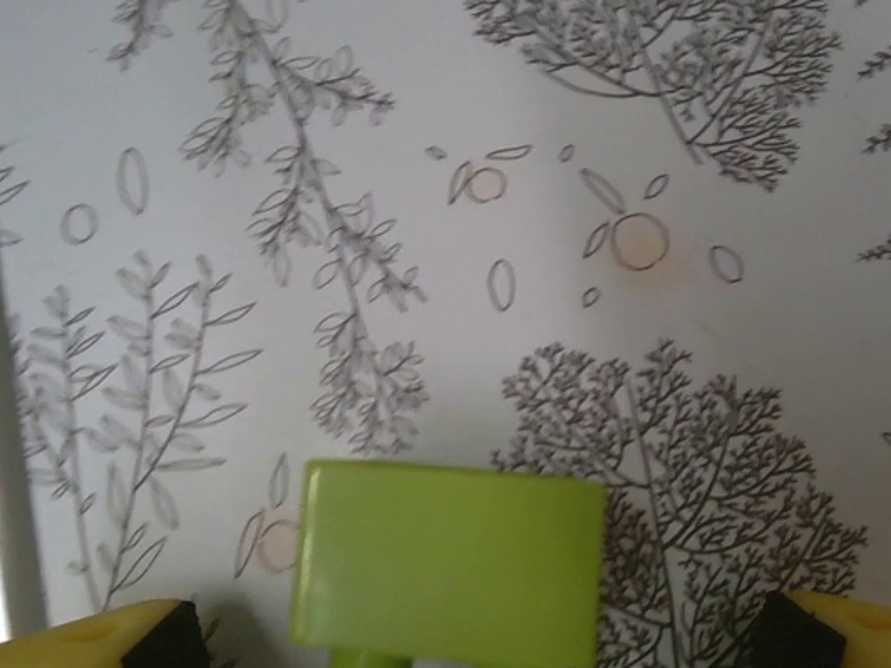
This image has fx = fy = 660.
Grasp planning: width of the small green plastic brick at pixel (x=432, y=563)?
19 mm.
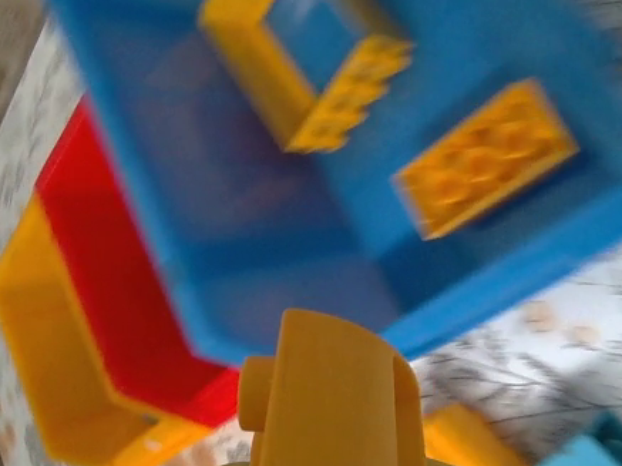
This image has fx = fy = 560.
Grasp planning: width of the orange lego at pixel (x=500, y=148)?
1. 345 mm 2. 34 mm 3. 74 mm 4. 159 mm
2.
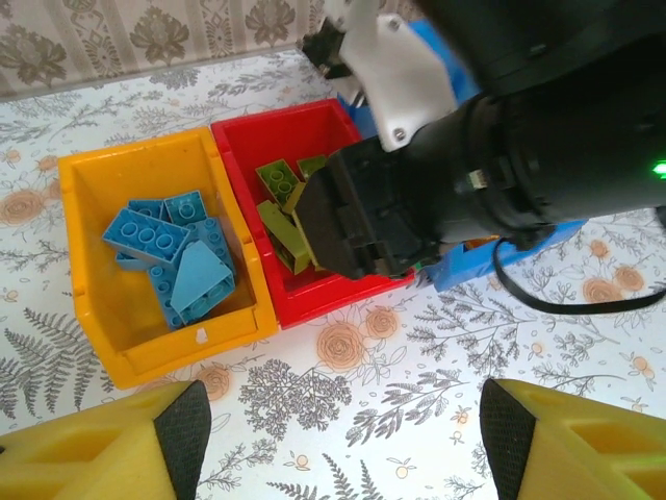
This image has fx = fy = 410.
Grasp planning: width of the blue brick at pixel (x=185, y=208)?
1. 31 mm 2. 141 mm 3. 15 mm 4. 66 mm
1.
